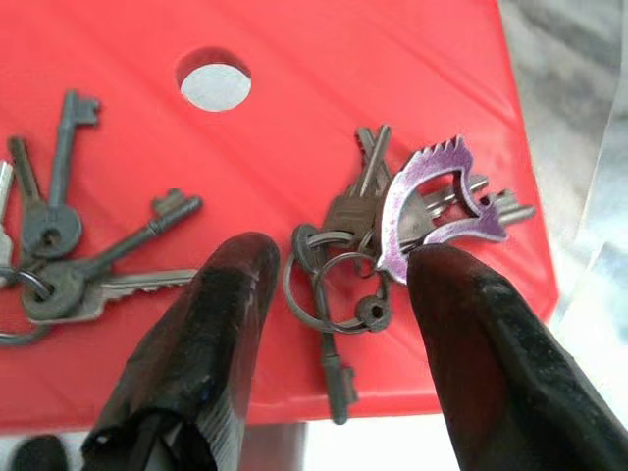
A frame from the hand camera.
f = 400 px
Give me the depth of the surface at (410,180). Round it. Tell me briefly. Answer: The surface at (410,180) sits 14 cm from the camera.
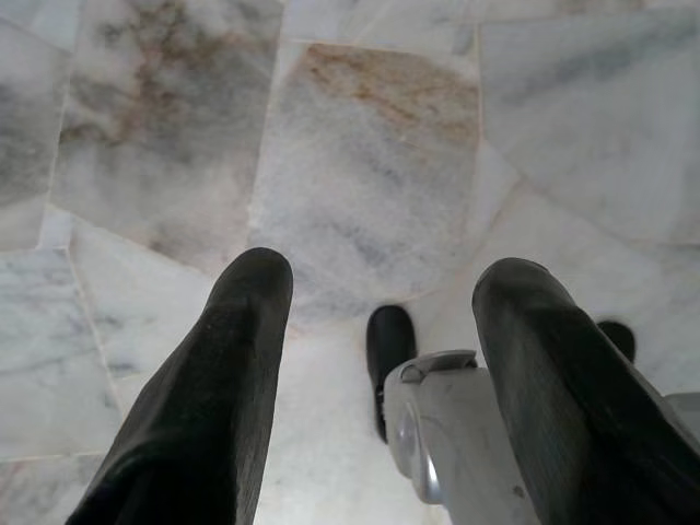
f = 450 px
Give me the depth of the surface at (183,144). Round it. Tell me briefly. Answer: The surface at (183,144) sits 66 cm from the camera.
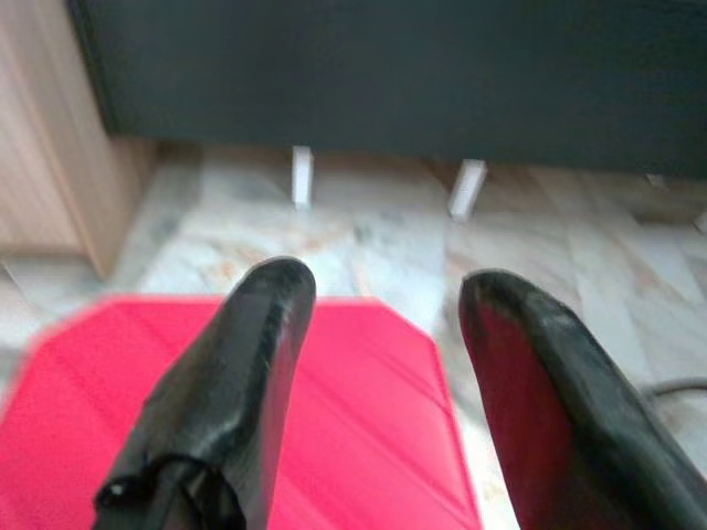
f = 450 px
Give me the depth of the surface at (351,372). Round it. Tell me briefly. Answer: The surface at (351,372) sits 28 cm from the camera.
